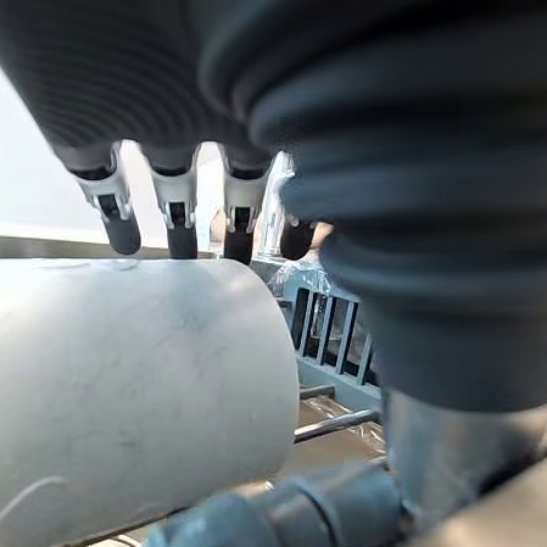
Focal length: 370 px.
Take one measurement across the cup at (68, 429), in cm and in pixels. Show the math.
Physical span ≈ 7.0 cm
Edges: (68, 258), (68, 543)
Span in the image = 543 − 258 = 285 px
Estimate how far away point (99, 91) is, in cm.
6.8
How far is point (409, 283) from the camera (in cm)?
5.9
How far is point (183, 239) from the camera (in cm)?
17.0
